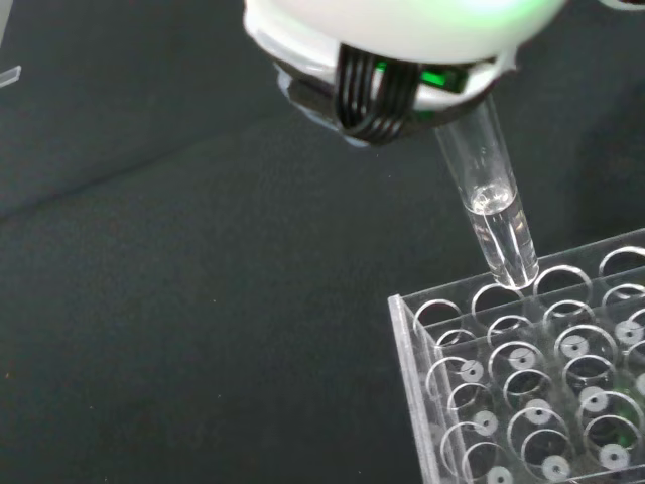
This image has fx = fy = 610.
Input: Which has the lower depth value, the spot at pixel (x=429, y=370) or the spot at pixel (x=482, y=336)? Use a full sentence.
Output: Of the spot at pixel (x=429, y=370) and the spot at pixel (x=482, y=336), the shallower in depth is the spot at pixel (x=429, y=370).
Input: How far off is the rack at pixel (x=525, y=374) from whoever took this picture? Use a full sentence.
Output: Relative to the camera, the rack at pixel (x=525, y=374) sits at a depth of 282 millimetres.
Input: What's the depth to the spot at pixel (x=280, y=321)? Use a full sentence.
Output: In this image, the depth of the spot at pixel (x=280, y=321) is roughly 356 millimetres.
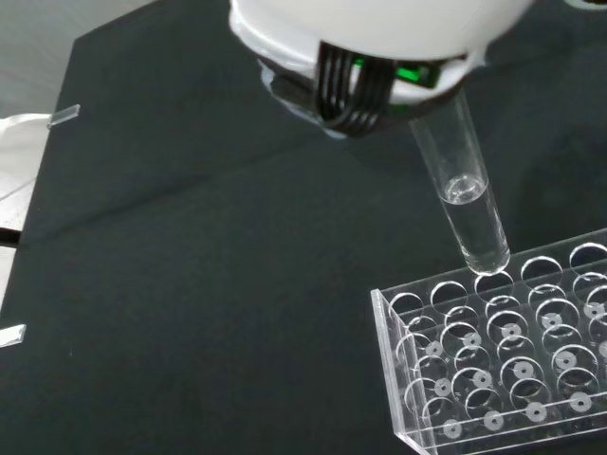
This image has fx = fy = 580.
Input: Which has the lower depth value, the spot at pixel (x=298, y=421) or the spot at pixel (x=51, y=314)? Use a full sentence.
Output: Of the spot at pixel (x=298, y=421) and the spot at pixel (x=51, y=314), the shallower in depth is the spot at pixel (x=298, y=421).
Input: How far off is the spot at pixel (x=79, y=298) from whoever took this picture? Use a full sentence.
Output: Relative to the camera, the spot at pixel (x=79, y=298) sits at a depth of 534 millimetres.
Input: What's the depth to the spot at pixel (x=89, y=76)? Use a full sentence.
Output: In this image, the depth of the spot at pixel (x=89, y=76) is roughly 730 millimetres.
